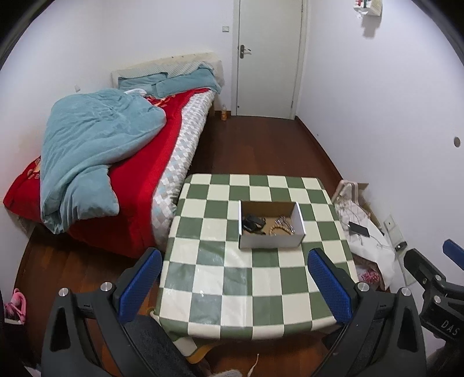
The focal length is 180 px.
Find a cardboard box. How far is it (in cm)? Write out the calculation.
Pixel: (269, 210)
Edges: (271, 201), (272, 248)
Apparent size = √((272 - 271)² + (248 - 201)²) = 47 px
Actual size ≈ 13.6 cm
Depth = focal length · actual size / apparent size = 180 · 13.6 / 47 = 52.1 cm
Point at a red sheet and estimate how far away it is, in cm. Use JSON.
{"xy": [126, 233], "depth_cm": 58.4}
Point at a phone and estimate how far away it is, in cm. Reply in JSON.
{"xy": [355, 228], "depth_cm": 79.6}
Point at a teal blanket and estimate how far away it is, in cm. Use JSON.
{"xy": [92, 131], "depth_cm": 61.3}
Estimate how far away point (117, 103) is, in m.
0.95
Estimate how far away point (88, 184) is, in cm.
45.7
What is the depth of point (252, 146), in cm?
172.2
